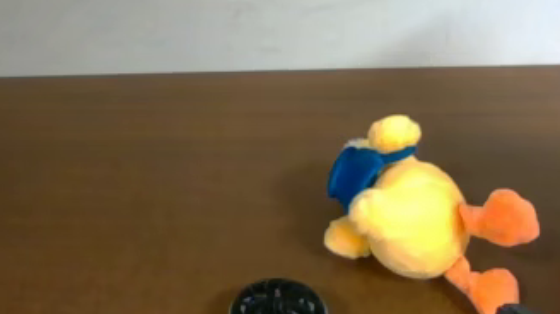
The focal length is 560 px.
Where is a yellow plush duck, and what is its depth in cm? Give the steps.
Pixel: (410, 222)
Opposite edges: (333, 168), (506, 245)
Size in the image = √((506 − 333)² + (245 − 168)²) = 189 px
Real size ≈ 10.9 cm
Distance = focal length × real size ÷ size in the image = 560 × 10.9 ÷ 189 = 32.3 cm
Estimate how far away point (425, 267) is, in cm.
31.1
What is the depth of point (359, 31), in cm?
59.3
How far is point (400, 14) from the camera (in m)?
0.579
